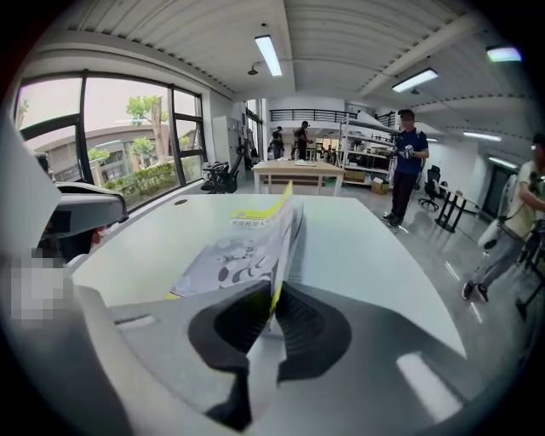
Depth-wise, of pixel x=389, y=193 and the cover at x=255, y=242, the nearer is the cover at x=255, y=242.
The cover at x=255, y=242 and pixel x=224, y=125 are 3.46 meters apart.
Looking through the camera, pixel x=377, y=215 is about 1.97 meters away.
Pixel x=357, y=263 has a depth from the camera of 0.19 meters.
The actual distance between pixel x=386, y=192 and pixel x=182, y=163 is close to 5.30 meters.
